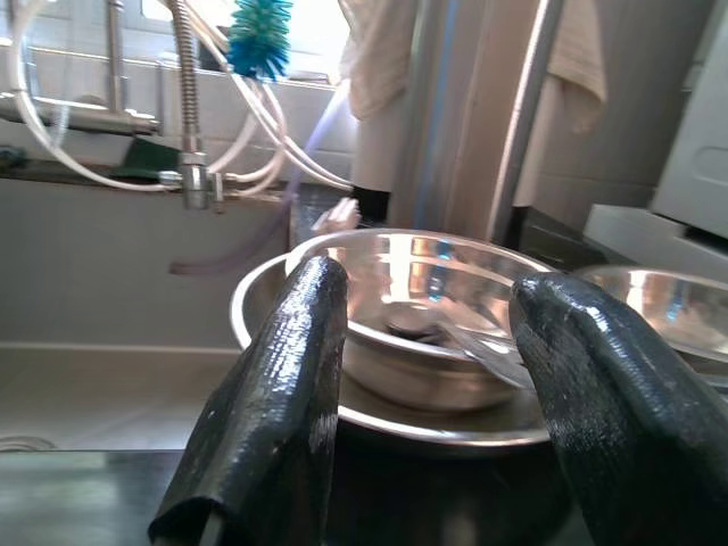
Subtracting the depth of the point at (414, 390) from that of the point at (134, 380) gives 36 centimeters.
The range from the camera to the point at (449, 257) is 26 centimeters.
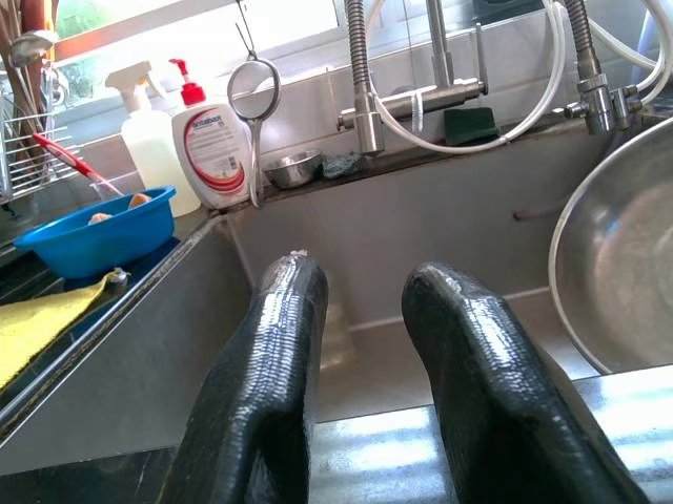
Subtracting the depth of the point at (650, 425) from that of the point at (450, 130) gives 43 centimeters.
The range from the camera to the point at (396, 485) is 11 centimeters.
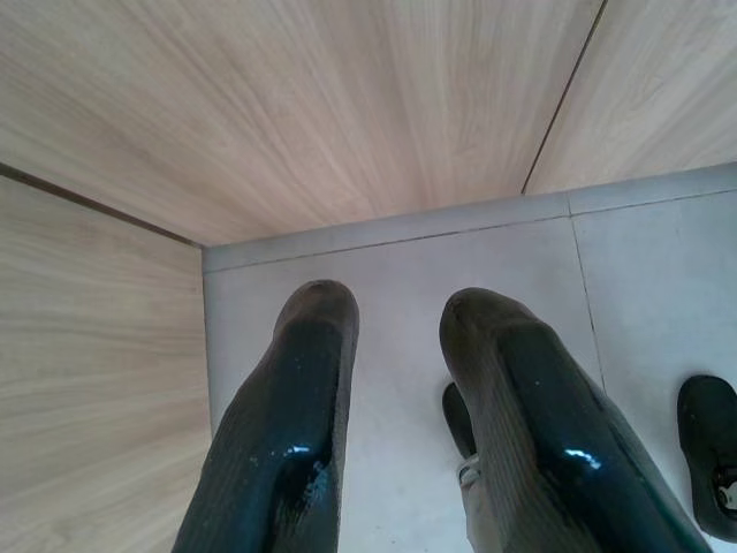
Subtracting the depth of the point at (363, 128) from that of the point at (366, 452) gives 27 centimeters.
The range from the camera to the point at (337, 32) is 27 centimeters.
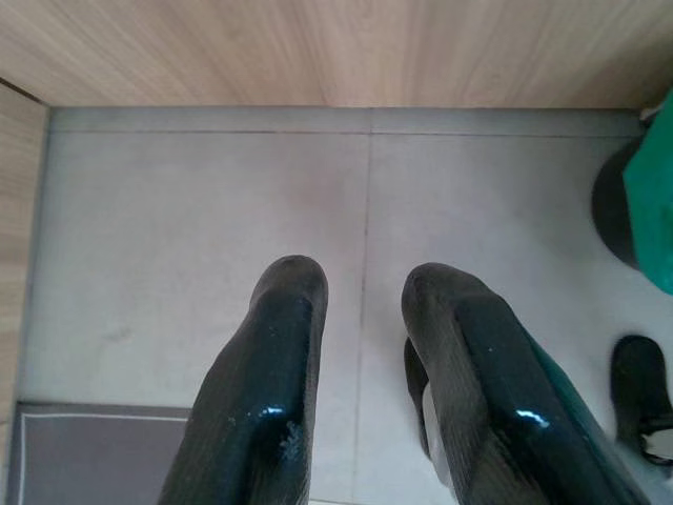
Subtracting the depth of the point at (498, 306) from that of the point at (187, 175) gives 65 centimeters.
The range from the camera to the point at (170, 176) is 72 centimeters.
